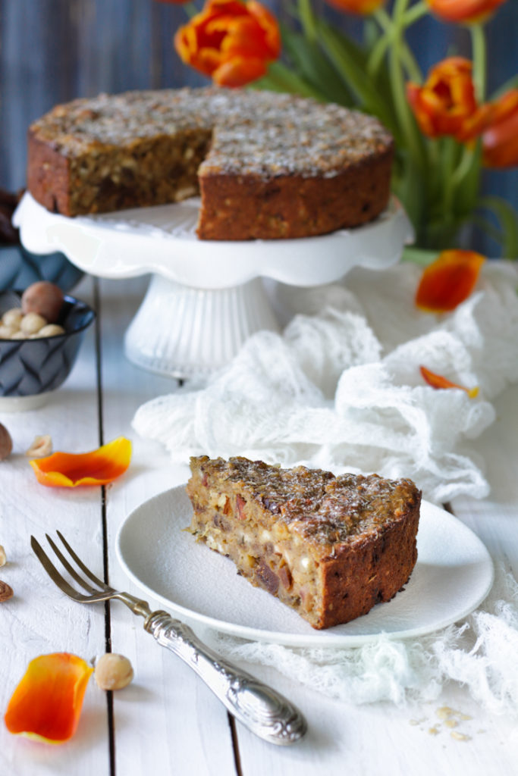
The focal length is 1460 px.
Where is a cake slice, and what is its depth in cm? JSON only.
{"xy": [309, 532], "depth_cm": 63.6}
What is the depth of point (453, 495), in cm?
75.6
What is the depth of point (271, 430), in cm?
78.2
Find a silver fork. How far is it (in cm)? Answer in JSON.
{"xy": [191, 649], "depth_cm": 62.0}
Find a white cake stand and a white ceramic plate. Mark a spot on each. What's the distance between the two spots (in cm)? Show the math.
White cake stand: at (202, 273), depth ≈ 84.0 cm
White ceramic plate: at (262, 613), depth ≈ 64.7 cm
Gap in the image plane ≈ 16.9 cm
Depth gap = 84.0 - 64.7 = 19.3 cm
Total distance = √(gap in the image plane² + depth gap²) = √(16.9² + 19.3²) = 25.7 cm
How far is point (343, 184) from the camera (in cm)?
86.4
